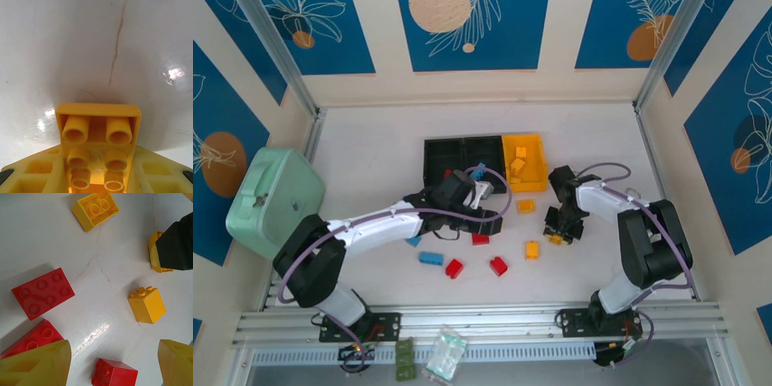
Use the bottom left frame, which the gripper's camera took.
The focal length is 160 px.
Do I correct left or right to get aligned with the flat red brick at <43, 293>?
Left for the flat red brick at <43, 293>.
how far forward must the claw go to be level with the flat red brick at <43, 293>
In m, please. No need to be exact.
0.06 m ahead.
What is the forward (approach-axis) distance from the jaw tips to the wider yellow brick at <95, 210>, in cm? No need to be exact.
Roughly 13 cm ahead of the tips.
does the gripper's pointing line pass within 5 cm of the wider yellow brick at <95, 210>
No
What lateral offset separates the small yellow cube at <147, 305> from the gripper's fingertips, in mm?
I'd say 44 mm right.
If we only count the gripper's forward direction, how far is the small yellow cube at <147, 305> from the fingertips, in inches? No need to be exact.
The small yellow cube at <147, 305> is 4 in ahead.
